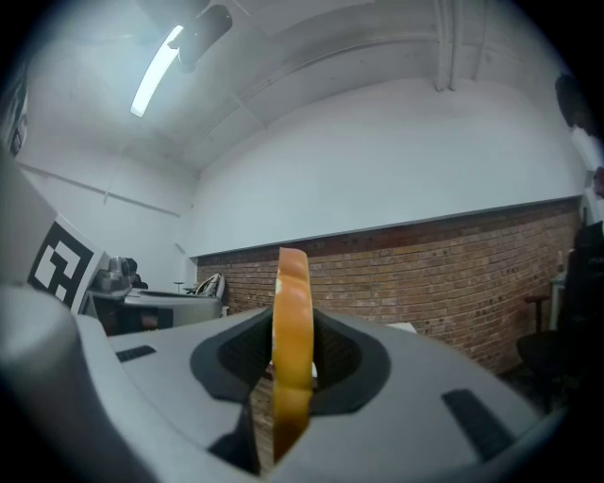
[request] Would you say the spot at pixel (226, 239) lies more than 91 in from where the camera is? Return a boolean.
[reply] False
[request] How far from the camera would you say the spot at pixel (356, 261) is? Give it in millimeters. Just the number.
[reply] 1011
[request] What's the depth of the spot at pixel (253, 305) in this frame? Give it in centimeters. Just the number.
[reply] 135.8
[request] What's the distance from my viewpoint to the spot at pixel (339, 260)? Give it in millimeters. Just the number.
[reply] 1071
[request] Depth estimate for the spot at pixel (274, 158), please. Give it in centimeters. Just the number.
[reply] 139.3
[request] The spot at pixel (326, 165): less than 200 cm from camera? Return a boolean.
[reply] True
